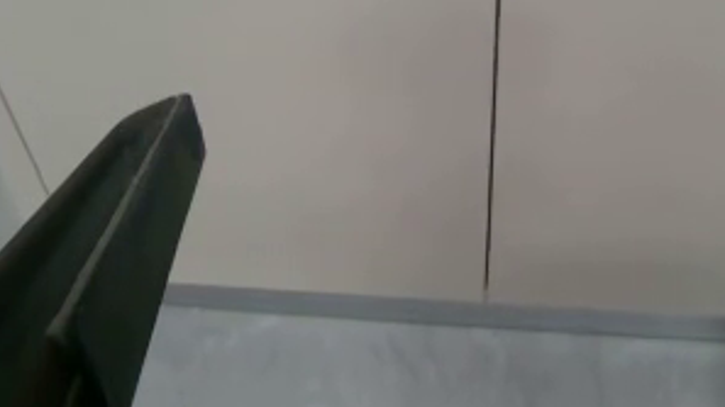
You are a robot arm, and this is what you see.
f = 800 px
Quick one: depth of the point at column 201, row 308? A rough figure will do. 0.87 m
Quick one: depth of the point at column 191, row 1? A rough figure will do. 0.52 m
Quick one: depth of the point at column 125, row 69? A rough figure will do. 0.57 m
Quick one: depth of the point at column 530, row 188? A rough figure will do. 0.60 m
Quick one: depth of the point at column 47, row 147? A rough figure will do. 0.65 m
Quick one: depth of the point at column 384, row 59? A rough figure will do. 0.53 m
